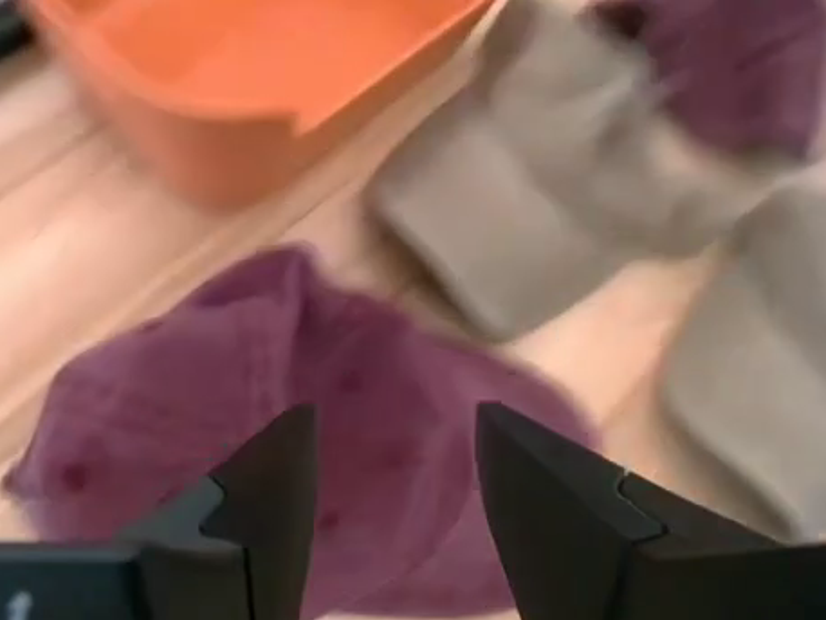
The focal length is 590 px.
Prompt: For the tan hat @ [529, 195], what's the left/right correction for the gripper in cm?
Response: 8.2 to the right

Prompt: vertical offset, wrist-cam image, gripper line to the tan hat @ [529, 195]
I need it in cm.
Response: 1.8 up

Prompt: By how much should the gripper move forward to bring its tips level with the tan hat @ [529, 195] in cm? Number only.
Response: 20.9

